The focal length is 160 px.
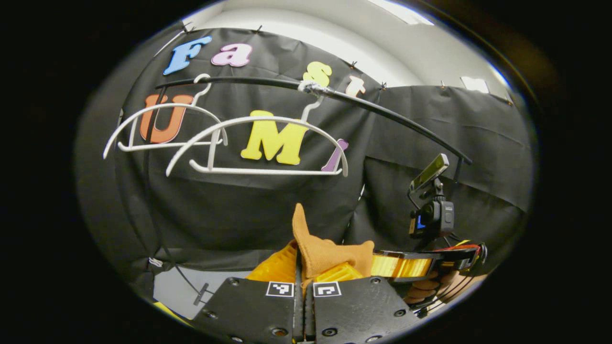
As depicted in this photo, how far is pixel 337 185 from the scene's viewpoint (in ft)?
3.317

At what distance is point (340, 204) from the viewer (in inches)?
42.33

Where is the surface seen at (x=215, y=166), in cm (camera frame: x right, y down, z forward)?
(-42.3, -4.7, 60.8)

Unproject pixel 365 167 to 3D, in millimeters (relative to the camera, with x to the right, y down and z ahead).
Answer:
(422, -62, 1102)

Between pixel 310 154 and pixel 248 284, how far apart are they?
0.809 m

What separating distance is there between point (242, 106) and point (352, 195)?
96.7cm

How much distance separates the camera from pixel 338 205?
1074 millimetres

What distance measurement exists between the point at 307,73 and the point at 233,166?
2.262ft

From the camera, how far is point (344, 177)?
1018 mm

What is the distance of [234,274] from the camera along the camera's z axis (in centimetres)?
77.0

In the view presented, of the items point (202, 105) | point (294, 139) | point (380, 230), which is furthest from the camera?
point (380, 230)

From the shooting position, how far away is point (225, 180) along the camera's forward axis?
2.146 feet

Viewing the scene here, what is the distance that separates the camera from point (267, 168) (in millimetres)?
744

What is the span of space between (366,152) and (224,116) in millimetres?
953

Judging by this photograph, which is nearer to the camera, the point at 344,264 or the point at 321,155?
the point at 344,264

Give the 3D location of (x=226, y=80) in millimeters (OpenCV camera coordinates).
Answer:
(-151, -196, 200)

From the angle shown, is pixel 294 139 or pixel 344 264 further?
pixel 294 139

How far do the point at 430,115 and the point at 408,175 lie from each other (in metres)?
0.474

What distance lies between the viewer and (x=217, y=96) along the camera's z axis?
52.1 cm

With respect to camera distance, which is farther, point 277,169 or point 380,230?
point 380,230

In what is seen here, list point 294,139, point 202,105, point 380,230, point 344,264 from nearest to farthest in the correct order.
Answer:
point 344,264
point 202,105
point 294,139
point 380,230

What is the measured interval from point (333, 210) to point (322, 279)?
3.392 ft

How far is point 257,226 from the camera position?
2.655 ft
